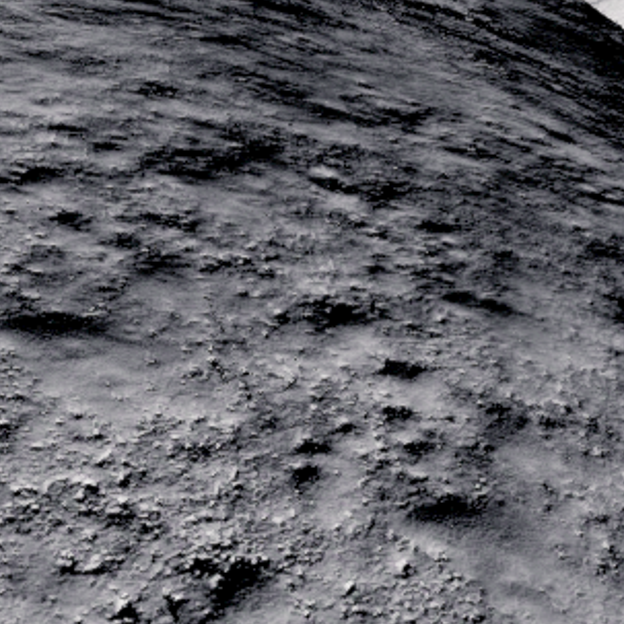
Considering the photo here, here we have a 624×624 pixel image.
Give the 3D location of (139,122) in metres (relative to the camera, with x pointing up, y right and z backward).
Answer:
(2.84, -2.69, -10.20)

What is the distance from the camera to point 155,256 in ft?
24.9

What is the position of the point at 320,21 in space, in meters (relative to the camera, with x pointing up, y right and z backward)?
(7.46, -0.02, -18.91)

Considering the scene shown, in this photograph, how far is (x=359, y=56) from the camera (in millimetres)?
17714

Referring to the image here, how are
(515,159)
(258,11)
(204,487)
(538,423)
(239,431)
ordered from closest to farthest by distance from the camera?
1. (204,487)
2. (239,431)
3. (538,423)
4. (515,159)
5. (258,11)

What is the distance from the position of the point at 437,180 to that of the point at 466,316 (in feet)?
14.6

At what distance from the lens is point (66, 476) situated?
4.72 meters

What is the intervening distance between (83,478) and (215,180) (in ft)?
19.0

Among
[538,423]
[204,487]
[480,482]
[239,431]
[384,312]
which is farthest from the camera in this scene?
[384,312]

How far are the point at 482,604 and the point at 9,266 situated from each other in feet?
17.7

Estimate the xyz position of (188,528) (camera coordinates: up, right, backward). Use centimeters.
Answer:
(-166, -94, -479)

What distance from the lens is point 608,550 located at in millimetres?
6571

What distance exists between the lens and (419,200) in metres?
11.8

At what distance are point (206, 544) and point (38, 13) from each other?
11.5 meters

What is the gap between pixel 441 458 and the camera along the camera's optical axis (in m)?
6.63

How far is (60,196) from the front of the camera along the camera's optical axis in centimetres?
781

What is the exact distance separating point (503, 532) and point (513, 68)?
788 inches

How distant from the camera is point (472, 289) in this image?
9885 millimetres

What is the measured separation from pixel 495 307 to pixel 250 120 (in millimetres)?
5264

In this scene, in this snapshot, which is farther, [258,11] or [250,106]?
[258,11]

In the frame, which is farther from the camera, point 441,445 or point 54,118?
point 54,118

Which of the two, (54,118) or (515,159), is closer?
(54,118)

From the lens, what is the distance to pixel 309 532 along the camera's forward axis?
5.23 meters
